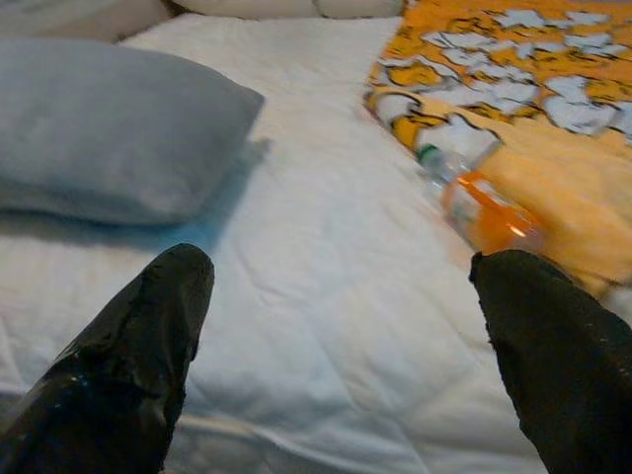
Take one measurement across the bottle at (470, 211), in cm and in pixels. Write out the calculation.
Real size ≈ 5.4 cm
Edges: (455, 229), (492, 185)
Size in pixels = √((492 - 455)² + (229 - 185)²) = 57 px
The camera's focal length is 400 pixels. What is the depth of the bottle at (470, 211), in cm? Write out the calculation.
Depth = focal length × real size / size in pixels = 400 × 5.4 / 57 = 37.9 cm
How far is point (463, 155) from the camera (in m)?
0.441
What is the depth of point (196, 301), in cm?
9.0
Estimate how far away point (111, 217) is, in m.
0.366
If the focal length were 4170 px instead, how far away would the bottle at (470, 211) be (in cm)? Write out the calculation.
Depth = focal length × real size / size in pixels = 4170 × 5.4 / 57 = 395.1 cm
